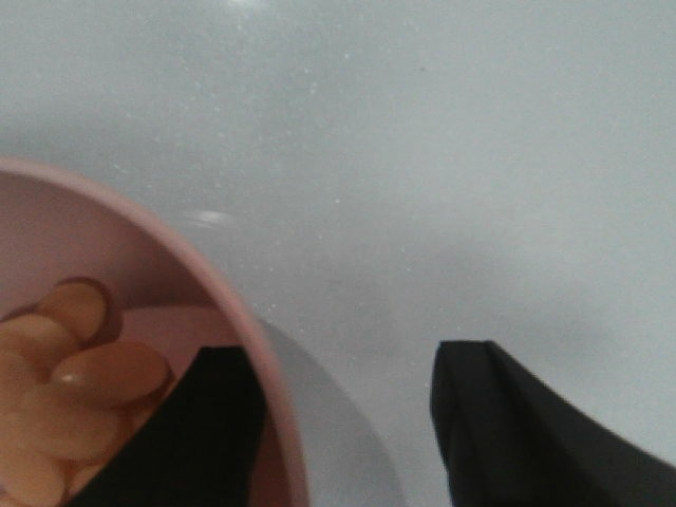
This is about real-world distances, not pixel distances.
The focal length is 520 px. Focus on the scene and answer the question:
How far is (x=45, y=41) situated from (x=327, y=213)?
0.104m

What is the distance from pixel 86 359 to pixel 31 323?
1.7cm

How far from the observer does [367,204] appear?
0.150 m

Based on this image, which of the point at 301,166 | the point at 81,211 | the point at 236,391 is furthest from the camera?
the point at 301,166

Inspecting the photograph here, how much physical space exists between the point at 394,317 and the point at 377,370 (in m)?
0.016

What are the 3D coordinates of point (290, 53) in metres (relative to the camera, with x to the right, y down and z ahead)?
(-0.013, -0.056, 0.155)

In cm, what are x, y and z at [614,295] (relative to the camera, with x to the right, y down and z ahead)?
(7.6, 1.5, 14.3)

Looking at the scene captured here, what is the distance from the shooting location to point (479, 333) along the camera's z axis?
0.479 feet

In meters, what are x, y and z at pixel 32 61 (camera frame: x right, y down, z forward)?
(-0.094, -0.056, 0.163)

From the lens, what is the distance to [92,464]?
0.129 metres

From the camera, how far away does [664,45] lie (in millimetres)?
146

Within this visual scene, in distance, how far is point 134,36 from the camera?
16.0cm

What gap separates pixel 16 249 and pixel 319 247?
0.080m

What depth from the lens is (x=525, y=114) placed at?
0.484ft

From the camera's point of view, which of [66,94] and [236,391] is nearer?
[236,391]

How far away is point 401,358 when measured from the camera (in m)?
0.148

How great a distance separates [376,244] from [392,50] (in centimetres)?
5.7

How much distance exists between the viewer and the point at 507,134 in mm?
148

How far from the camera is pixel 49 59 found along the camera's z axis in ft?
0.533

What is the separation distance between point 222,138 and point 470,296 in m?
0.086

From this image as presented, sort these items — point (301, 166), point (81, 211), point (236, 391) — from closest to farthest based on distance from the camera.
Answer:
point (236, 391) < point (81, 211) < point (301, 166)
